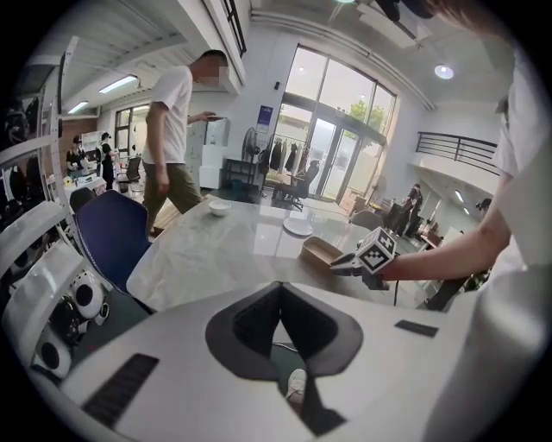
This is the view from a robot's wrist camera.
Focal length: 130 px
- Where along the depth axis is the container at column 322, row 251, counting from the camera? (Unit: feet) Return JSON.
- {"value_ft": 1.6}
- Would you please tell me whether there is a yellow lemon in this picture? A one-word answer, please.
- No
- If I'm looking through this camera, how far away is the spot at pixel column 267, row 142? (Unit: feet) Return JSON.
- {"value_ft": 9.5}
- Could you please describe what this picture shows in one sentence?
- A wide-angle view of a bright, high-ceilinged indoor space shows a pale table with a bowl, a plate and a brown box on it, a person in a white T-shirt walking past on the left, and someone's arm reaching in from the right with a device bearing a black-and-white square marker.
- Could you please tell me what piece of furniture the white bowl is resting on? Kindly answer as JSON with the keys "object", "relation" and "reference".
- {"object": "white bowl", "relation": "on", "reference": "table"}
